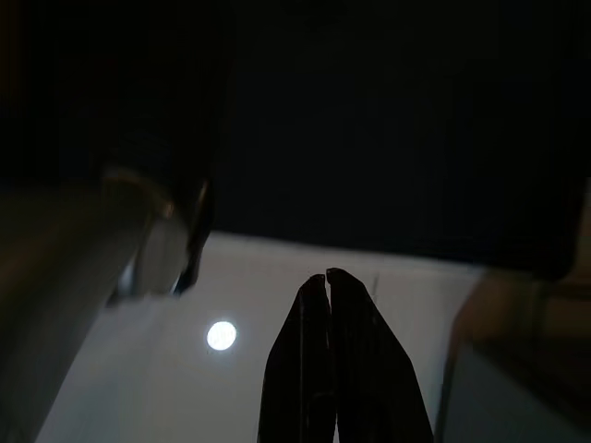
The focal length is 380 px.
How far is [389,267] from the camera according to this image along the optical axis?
66.4cm

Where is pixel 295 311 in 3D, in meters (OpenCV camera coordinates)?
(0.000, 0.022, 0.085)

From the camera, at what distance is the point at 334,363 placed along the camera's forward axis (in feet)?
0.236

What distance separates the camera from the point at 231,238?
0.631 meters

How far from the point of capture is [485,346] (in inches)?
27.71

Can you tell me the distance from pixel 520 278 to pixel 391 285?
0.291m

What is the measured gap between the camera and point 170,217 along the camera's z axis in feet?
0.932

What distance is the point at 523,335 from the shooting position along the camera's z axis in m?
0.759

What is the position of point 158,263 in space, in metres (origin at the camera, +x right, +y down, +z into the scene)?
(-0.099, 0.034, 0.269)

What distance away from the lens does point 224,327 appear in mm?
647

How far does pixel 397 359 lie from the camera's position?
75mm

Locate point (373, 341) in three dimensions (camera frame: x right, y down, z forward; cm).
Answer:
(1.6, 2.6, 7.7)

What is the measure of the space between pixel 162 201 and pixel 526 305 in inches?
30.49

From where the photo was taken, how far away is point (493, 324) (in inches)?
29.30
